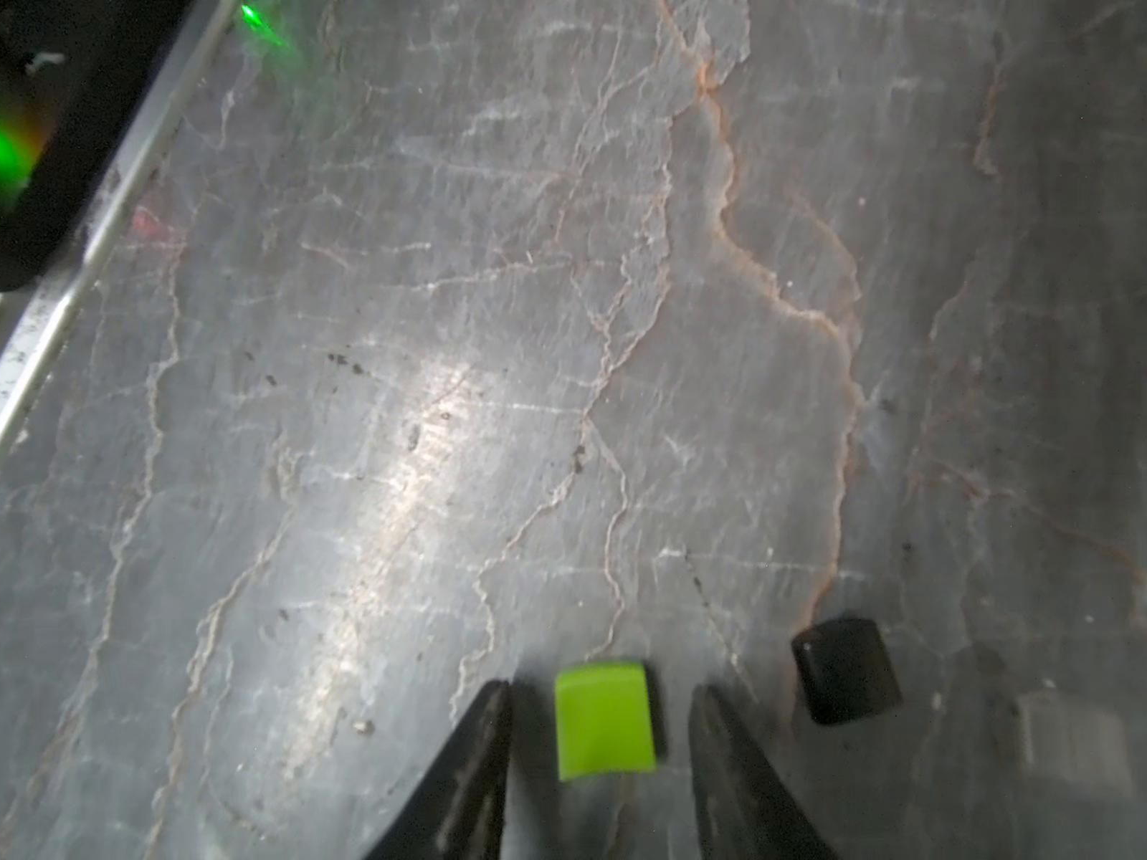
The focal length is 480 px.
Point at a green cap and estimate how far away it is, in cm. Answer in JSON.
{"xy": [603, 719], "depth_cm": 9.1}
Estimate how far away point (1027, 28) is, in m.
0.113
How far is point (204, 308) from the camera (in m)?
0.113
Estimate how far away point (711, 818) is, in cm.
7.3
